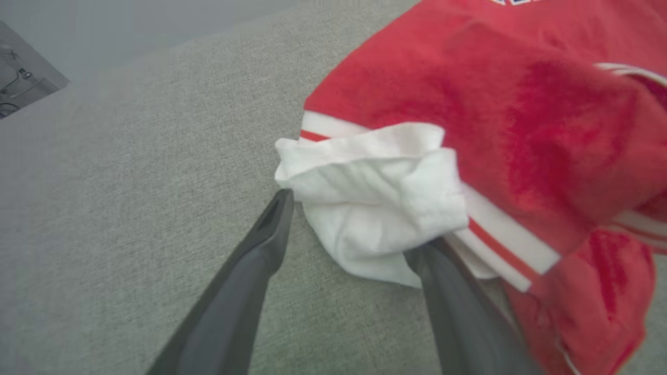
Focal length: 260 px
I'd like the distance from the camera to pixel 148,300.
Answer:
0.119 metres
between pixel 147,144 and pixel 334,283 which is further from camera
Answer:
pixel 147,144
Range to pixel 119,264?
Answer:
0.129 metres
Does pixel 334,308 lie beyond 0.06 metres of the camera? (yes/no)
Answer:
yes
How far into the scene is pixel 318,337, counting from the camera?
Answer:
0.105 metres
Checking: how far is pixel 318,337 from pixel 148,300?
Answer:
0.084 metres
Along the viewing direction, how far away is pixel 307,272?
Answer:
0.118 metres
